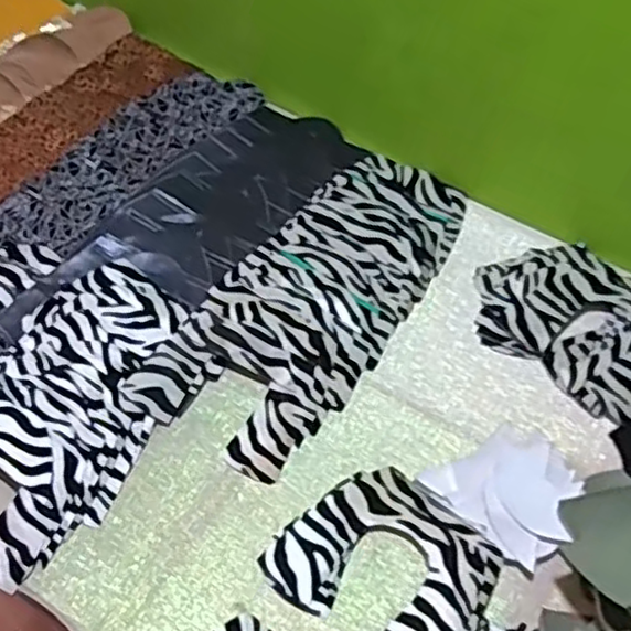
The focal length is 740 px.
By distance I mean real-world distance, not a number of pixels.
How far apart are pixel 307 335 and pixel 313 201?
0.178 meters

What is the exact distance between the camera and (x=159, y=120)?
0.873 meters

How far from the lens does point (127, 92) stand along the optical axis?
932 mm

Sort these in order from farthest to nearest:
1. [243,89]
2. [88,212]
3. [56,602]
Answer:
[243,89] > [88,212] > [56,602]

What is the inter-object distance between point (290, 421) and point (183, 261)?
0.657ft

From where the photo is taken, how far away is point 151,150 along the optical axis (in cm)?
84.3

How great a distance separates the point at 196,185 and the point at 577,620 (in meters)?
0.541

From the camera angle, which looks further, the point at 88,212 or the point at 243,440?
the point at 88,212

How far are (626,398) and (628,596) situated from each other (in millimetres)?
211

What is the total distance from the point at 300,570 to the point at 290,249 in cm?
32.6

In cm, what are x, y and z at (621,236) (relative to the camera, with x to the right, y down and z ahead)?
(30.6, -7.8, 82.2)

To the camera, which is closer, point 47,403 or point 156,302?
point 47,403

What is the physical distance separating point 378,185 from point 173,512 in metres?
0.435

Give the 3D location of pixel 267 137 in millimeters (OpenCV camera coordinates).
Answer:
(-59, -205, 877)

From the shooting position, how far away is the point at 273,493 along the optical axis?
61.9 cm

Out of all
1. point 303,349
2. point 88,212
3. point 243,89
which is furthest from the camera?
point 243,89

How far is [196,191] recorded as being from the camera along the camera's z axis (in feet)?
2.617

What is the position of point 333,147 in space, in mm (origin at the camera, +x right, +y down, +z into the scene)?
(17, -191, 880)

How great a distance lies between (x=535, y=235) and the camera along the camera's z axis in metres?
0.824

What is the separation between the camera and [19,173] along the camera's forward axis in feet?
2.673

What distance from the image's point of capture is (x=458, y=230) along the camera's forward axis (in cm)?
83.0

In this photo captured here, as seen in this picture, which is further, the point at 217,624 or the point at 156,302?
the point at 156,302

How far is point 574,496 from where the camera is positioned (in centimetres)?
62.1
